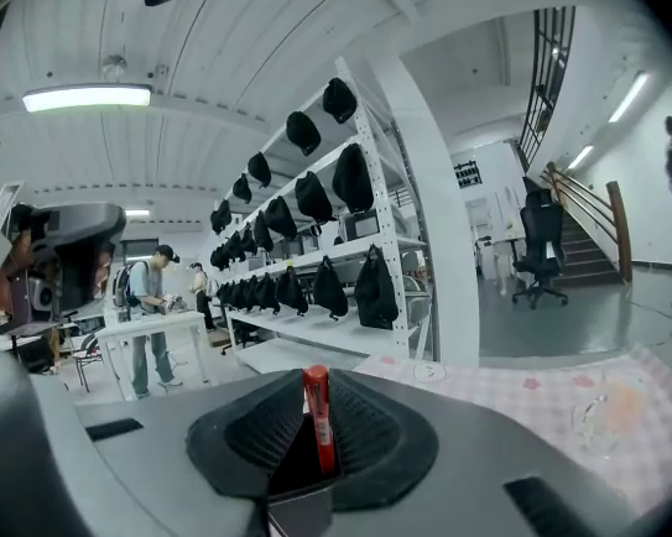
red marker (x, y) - column 318, row 417
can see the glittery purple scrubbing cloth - False.
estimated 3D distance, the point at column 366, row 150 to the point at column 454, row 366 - 75.8 cm.
